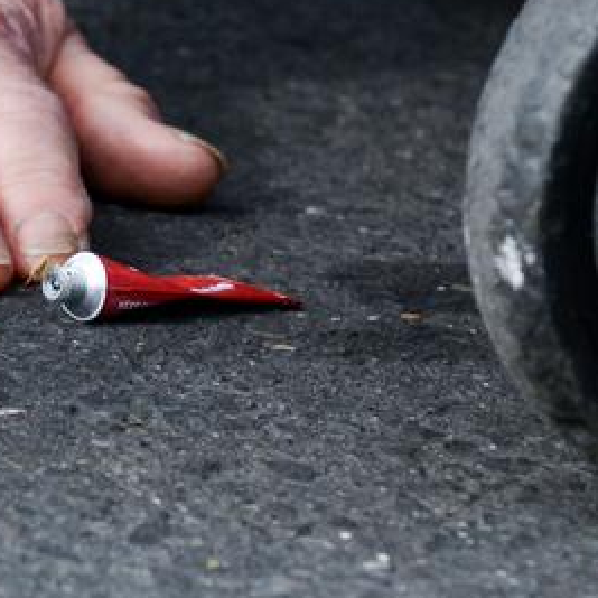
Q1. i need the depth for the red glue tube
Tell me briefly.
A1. The distance between the lens and the red glue tube is 97.9 cm.

